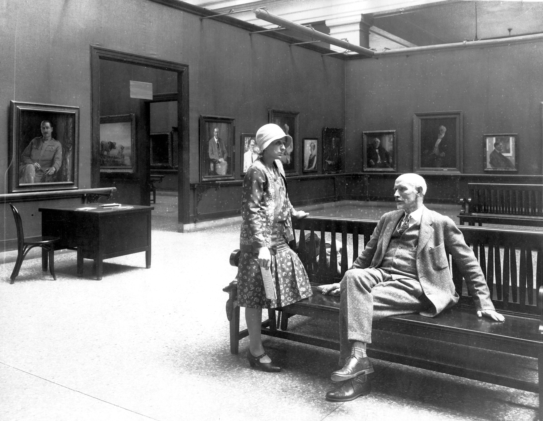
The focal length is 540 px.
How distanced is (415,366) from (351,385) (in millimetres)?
548

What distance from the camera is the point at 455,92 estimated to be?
16969mm

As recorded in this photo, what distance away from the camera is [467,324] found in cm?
373

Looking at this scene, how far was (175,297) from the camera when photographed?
6816 millimetres

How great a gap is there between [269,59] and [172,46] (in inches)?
149

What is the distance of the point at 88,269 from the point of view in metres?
8.73

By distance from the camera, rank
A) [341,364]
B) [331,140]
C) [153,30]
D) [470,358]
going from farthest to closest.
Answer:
1. [331,140]
2. [153,30]
3. [470,358]
4. [341,364]

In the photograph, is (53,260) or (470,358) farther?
(53,260)

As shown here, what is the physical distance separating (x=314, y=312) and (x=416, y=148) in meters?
14.3

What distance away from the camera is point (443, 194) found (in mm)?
17266

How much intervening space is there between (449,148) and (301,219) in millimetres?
13302

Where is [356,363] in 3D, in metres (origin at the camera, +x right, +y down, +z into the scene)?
(0.58, 1.05, 3.69)

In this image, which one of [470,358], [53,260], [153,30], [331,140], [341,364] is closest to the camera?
[341,364]

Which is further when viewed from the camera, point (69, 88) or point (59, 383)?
point (69, 88)

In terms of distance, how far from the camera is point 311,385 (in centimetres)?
405

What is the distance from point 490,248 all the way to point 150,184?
1275 centimetres

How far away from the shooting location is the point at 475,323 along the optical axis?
3.76m

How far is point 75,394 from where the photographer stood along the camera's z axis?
155 inches

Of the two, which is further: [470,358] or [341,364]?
[470,358]

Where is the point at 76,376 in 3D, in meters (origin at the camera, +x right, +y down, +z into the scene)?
(-1.55, 1.32, 4.29)

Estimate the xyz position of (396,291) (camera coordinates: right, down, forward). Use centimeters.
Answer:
(91, 59, 395)

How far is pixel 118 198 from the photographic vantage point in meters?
15.4

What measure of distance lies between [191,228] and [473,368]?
9234 mm
